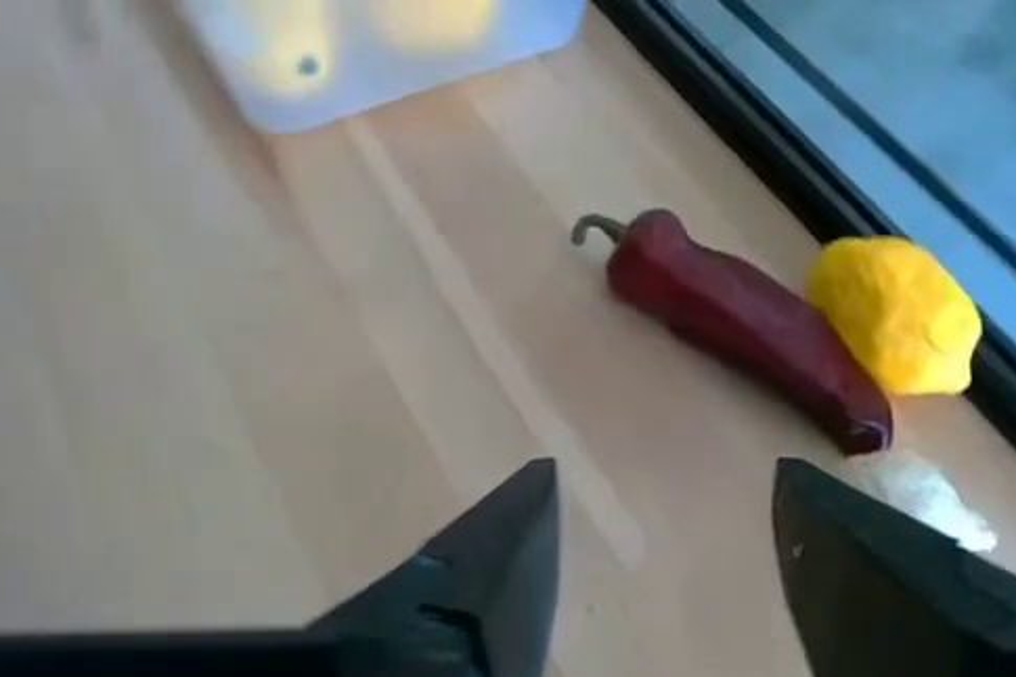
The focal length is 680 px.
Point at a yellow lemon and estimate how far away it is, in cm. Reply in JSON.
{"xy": [899, 311], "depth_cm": 23.8}
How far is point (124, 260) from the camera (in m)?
0.248
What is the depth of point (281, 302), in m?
0.249
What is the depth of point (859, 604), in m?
0.077
